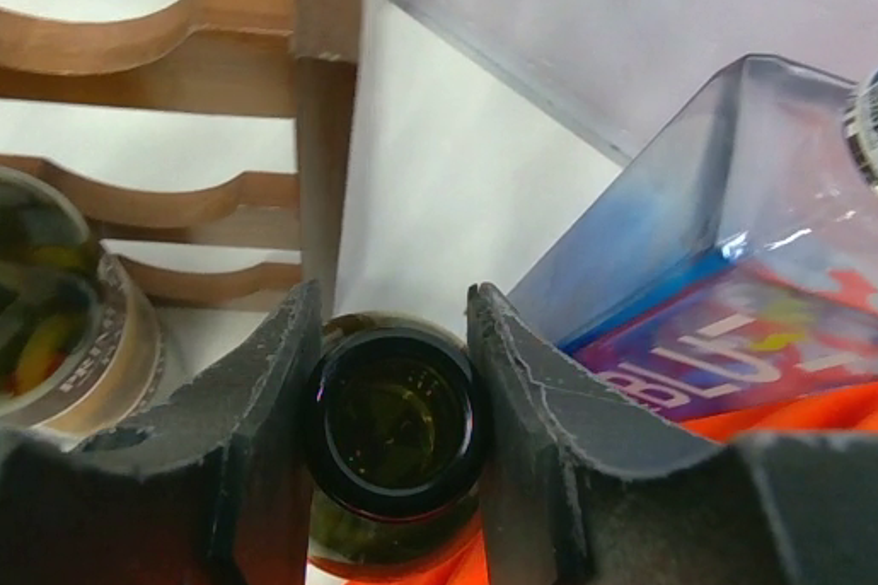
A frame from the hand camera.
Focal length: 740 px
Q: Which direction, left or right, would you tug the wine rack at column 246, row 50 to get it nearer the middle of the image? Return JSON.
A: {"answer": "right"}
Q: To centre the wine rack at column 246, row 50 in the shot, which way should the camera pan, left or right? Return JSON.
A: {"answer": "left"}
